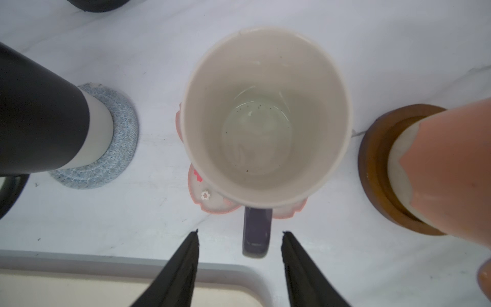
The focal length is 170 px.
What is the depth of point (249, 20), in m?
0.189
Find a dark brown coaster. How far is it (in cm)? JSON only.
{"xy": [382, 133], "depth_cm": 15.8}
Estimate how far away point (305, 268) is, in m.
0.067
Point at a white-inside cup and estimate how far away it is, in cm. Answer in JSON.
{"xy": [244, 58], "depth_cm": 10.1}
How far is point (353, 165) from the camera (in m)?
0.168
